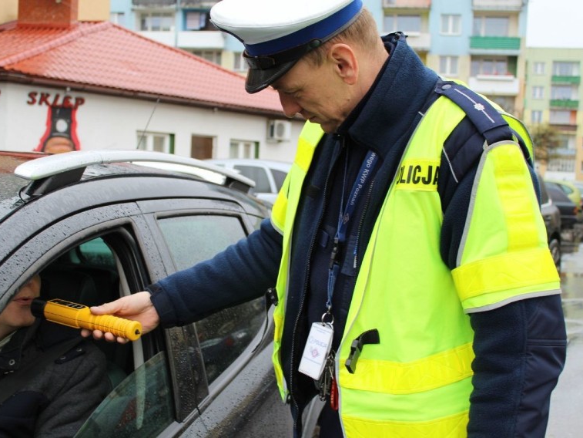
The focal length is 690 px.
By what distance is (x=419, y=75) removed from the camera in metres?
1.63

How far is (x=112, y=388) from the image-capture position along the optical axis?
6.85ft

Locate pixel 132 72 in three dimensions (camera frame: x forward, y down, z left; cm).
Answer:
(1498, -316, 343)

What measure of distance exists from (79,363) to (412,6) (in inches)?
1812

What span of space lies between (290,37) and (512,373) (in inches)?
33.6

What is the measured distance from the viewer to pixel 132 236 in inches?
76.2

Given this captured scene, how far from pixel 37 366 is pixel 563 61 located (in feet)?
249

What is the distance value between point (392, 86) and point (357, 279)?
0.45 m

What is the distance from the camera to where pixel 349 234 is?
166cm

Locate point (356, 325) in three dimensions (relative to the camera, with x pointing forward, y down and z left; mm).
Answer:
(1529, 233, -144)

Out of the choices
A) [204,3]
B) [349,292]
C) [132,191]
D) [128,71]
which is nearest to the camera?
[349,292]

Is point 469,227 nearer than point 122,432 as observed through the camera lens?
Yes

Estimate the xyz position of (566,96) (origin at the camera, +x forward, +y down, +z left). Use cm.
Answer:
(7036, -1230, -2769)

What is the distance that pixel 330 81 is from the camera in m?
1.61

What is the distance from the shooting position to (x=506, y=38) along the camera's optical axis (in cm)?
4462

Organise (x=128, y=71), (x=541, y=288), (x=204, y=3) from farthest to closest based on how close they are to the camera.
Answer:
(x=204, y=3) → (x=128, y=71) → (x=541, y=288)

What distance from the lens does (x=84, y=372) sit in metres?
2.06

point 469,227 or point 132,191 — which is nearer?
point 469,227

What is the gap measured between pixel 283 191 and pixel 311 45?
24.6 inches

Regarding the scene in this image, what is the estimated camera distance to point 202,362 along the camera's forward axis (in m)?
2.06

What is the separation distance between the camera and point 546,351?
54.7 inches

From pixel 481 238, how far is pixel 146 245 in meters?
0.99

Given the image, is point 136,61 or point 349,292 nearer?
point 349,292
